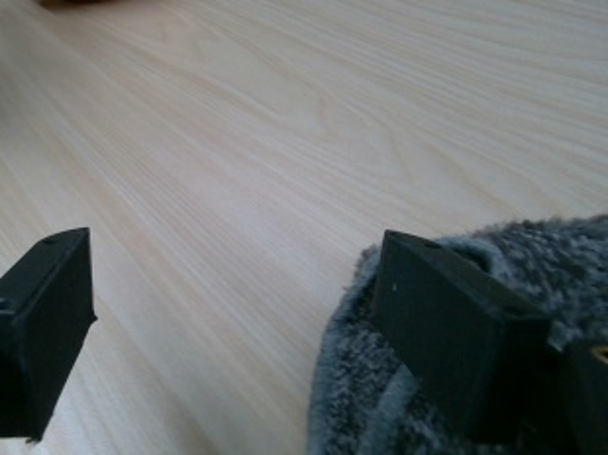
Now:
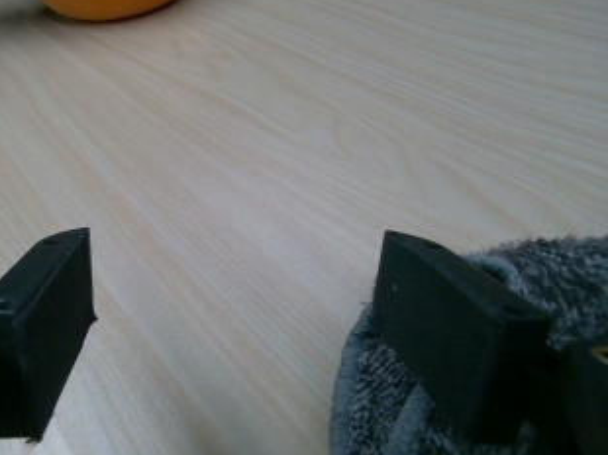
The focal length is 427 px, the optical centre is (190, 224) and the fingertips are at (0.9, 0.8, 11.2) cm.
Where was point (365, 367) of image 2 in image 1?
[345, 354]
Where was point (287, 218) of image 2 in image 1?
[270, 202]
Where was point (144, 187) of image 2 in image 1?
[124, 171]
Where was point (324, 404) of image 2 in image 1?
[303, 392]
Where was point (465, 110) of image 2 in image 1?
[454, 91]
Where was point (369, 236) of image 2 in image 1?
[353, 220]
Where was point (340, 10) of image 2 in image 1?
out of view
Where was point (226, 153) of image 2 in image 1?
[210, 137]
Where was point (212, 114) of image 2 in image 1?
[196, 97]
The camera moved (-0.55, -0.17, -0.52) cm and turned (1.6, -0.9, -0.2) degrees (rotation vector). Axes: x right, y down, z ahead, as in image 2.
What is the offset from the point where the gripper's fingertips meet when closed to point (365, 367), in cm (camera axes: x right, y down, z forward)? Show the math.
Same point in image 1: (345, 354)
Lens distortion: small, but the point shifts too little to triangulate reliably
Depth ≈ 10.8 cm
Right of the camera = (x - centre x) * depth / focal length = (365 - 190) * 10.8 / 427 = 4.4 cm
Down from the camera = (y - centre y) * depth / focal length = (367 - 224) * 10.8 / 427 = 3.6 cm
Offset = (right, down, depth) - fingertips = (4.4, 3.6, 10.8) - (0.9, 0.8, 11.2) = (3.5, 2.8, -0.4) cm
Between the fingers? no
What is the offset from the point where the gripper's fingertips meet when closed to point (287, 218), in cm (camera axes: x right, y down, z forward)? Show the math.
Same point in image 1: (270, 202)
Lens distortion: small
Corrected for the turn = (270, 202) rotated by (-1.6, 0.9, 0.2) degrees = (277, 214)
Disparity in x = 277 - 287 = -10 px
Pixels from centre = 277 - 190 = 87 px
Depth = (focal length * move right - pixels from centre * move ahead) / disparity = (427 * (-0.55) - 87 * (-0.52)) / (-10) = (-234.85 - (-45.24)) / (-10) = -189.61 / (-10) = 19.0 cm
Right of the camera = (x - centre x) * depth / focal length = (287 - 190) * 19.0 / 427 = 4.3 cm
Down from the camera = (y - centre y) * depth / focal length = (218 - 224) * 19.0 / 427 = -0.3 cm
Offset = (right, down, depth) - fingertips = (4.3, -0.3, 19.0) - (0.9, 0.8, 11.2) = (3.4, -1.1, 7.8) cm
Between the fingers? no
